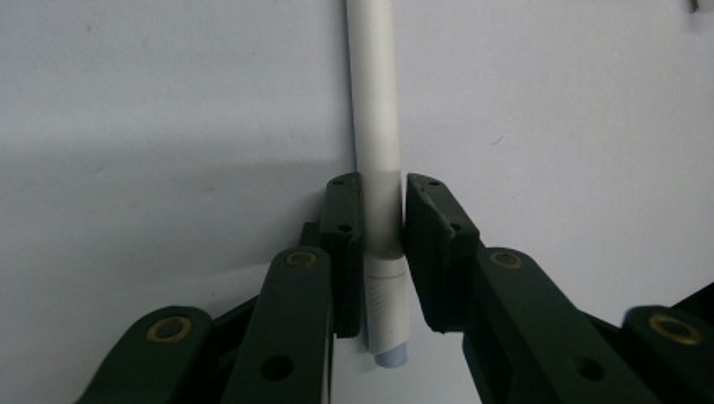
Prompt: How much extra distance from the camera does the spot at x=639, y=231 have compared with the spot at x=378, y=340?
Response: 7.9 centimeters

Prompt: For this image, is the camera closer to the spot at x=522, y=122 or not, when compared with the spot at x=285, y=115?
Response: no

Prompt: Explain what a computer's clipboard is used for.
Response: It temporarily stores copied or cut data so it can be pasted elsewhere.

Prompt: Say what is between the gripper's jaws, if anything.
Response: A white, pen-like cylinder is between the gripper's jaws.

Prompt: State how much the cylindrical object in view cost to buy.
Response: Can't tell from the photo.

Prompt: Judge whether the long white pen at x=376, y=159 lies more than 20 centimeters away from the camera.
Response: no

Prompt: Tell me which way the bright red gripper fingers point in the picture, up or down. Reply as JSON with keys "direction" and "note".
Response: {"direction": "up", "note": "The gripper fingers are dark, not bright red."}

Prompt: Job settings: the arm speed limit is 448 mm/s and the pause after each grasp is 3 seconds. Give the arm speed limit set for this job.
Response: 448 mm/s

